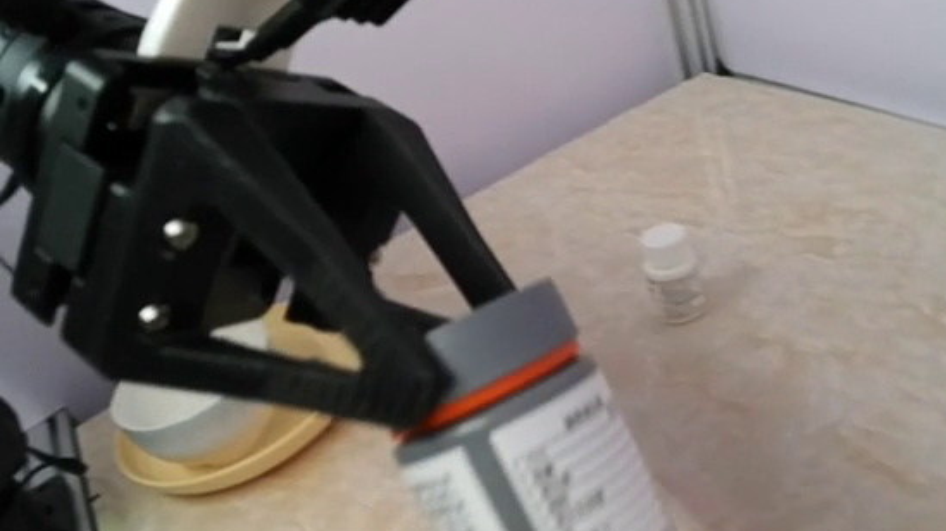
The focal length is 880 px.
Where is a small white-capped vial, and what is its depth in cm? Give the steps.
Pixel: (672, 268)
Edges: (658, 225), (687, 320)
Apparent span = sqrt((687 - 658)**2 + (320 - 225)**2) = 99 px
Actual span ~ 6.4 cm
Distance = focal length * actual span / apparent span = 880 * 6.4 / 99 = 56.9 cm
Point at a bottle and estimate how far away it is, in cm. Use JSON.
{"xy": [526, 474], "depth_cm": 18.1}
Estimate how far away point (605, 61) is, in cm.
89.4
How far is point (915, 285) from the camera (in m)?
0.527
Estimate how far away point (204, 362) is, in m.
0.182
